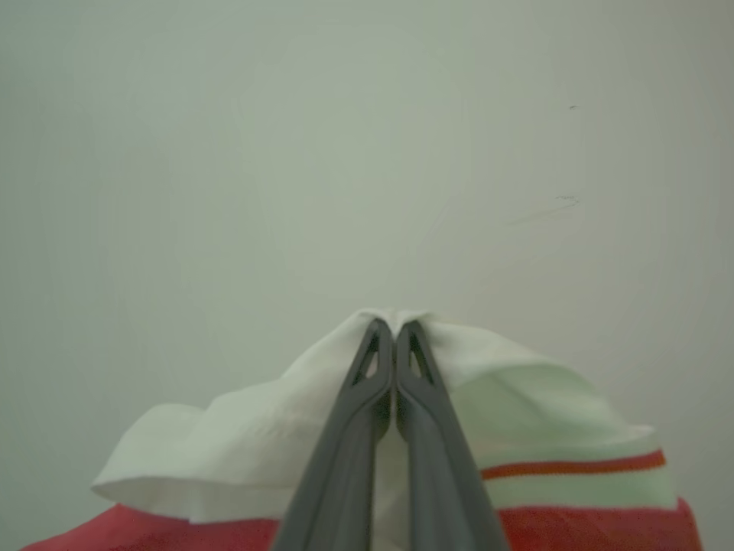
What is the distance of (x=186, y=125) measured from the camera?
51.7 cm

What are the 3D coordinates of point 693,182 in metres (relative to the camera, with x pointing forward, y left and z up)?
(0.372, -0.355, 0.102)

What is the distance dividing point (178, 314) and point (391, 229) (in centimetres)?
31.8

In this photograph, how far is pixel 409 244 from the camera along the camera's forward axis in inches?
18.12

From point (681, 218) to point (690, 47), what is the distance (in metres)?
0.184

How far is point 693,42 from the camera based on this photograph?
1.177 ft

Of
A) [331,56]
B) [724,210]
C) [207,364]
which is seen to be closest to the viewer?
[724,210]

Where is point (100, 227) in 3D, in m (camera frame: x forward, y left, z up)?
(0.550, 0.372, 0.067)

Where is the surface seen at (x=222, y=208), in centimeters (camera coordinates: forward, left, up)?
(51.4, 19.1, 8.8)

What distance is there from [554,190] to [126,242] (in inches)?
22.33

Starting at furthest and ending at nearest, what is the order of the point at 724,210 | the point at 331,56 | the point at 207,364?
the point at 207,364 > the point at 331,56 > the point at 724,210

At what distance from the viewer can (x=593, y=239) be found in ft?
1.361

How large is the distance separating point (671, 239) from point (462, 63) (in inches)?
12.30

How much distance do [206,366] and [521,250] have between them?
44.7 cm

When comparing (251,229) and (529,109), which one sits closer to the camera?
(529,109)

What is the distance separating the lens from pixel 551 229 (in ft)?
1.392

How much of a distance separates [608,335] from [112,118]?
71.3 cm

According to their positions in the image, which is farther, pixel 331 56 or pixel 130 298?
pixel 130 298

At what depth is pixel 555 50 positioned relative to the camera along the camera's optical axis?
40.2cm

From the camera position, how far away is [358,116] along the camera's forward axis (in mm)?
466

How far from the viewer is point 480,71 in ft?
1.394

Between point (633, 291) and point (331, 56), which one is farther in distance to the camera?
point (331, 56)

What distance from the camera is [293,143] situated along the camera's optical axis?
48.6 centimetres
